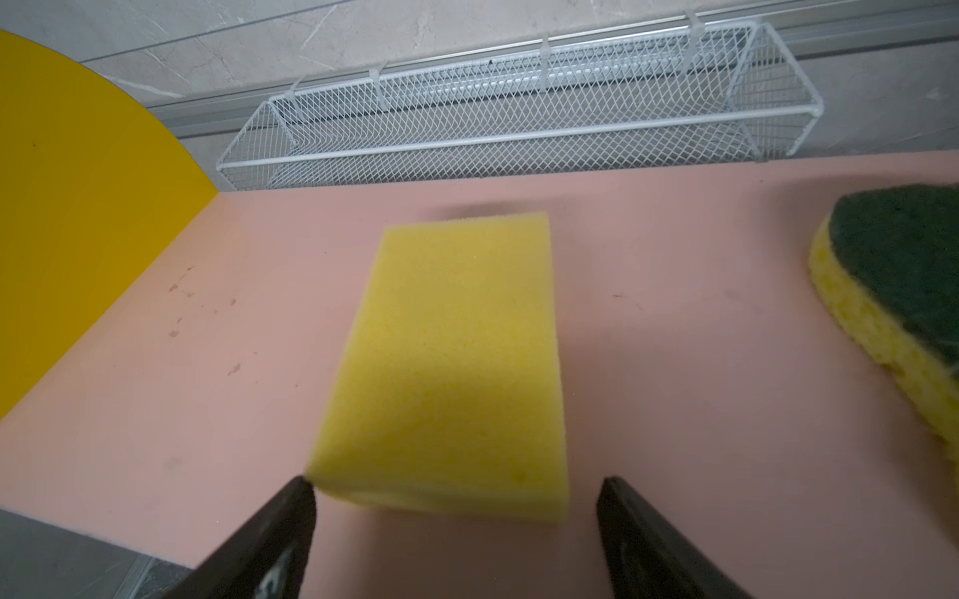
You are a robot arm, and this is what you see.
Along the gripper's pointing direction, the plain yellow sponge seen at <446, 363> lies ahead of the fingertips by 1.8 cm.
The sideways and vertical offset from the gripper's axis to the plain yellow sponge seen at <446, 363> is 0.5 cm left and 2.8 cm up.
